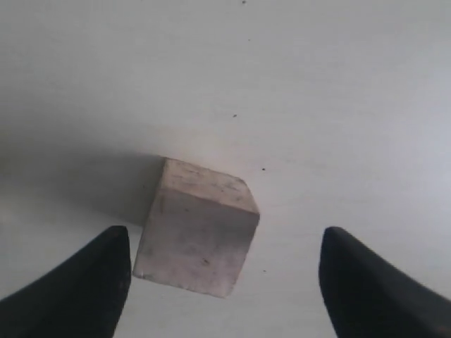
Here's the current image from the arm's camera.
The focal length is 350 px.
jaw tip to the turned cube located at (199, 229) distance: 11 millimeters.
